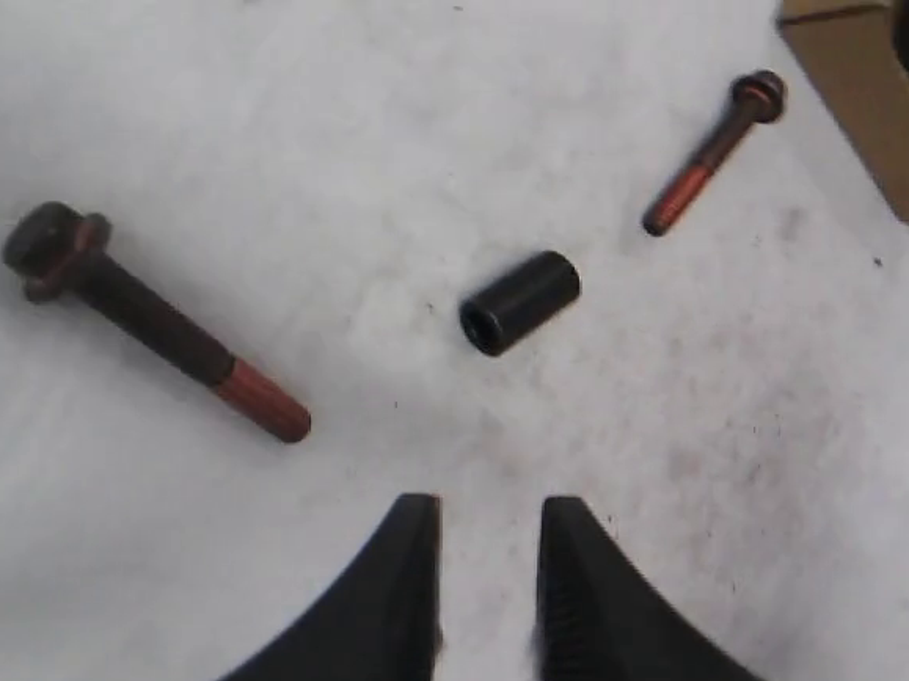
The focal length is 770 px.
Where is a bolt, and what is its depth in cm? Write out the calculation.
Pixel: (759, 93)
Endpoints: (648, 210), (779, 77)
Span in pixels = √((779 − 648)² + (210 − 77)²) = 187 px
Actual span ≈ 6.9 cm
Distance from the camera = focal length × actual span / span in pixels = 770 × 6.9 / 187 = 28.4 cm
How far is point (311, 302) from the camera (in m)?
0.191
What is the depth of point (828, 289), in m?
0.349
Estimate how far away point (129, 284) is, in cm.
15.1
